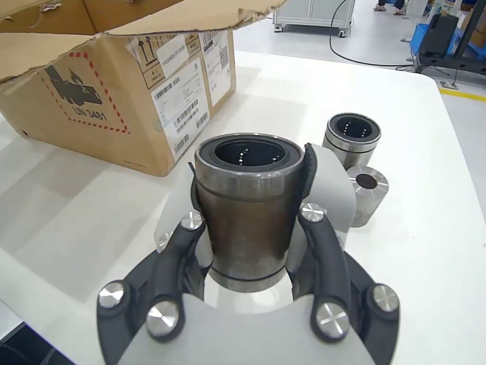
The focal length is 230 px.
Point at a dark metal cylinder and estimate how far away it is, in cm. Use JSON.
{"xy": [249, 178], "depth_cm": 8.5}
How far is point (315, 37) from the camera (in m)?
2.767
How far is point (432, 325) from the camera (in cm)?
15.7
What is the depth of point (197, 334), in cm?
5.5
